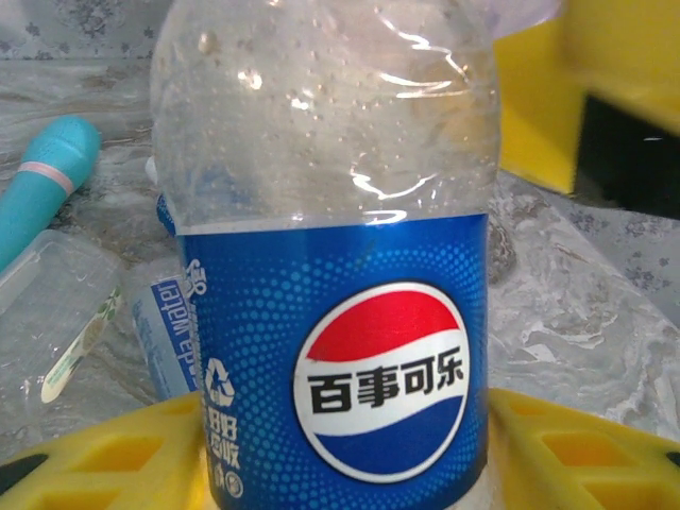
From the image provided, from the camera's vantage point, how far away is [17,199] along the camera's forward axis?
0.290 metres

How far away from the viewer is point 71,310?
0.239 metres

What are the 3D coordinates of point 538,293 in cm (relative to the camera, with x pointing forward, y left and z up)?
(47.1, -21.9, -4.3)

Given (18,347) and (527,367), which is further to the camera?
(527,367)

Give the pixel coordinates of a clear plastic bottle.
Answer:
[330,213]

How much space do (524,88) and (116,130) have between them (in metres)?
0.402

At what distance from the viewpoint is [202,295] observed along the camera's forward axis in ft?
0.200

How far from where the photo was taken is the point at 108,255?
26.6cm

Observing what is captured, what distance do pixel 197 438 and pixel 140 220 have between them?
1.066ft

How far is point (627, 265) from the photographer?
60.0 centimetres

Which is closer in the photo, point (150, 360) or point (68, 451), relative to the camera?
point (68, 451)

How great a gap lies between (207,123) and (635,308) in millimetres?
603

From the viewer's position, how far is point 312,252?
5.4cm

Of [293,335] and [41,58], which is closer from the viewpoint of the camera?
[293,335]

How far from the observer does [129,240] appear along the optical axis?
340 millimetres

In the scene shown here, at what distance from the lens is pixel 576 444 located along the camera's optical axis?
6.9 cm

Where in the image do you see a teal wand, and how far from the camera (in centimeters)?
(43, 191), 30.1 centimeters

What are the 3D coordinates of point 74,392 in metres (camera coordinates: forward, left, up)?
(0.263, 0.172, -0.087)

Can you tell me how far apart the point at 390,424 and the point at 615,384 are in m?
0.472
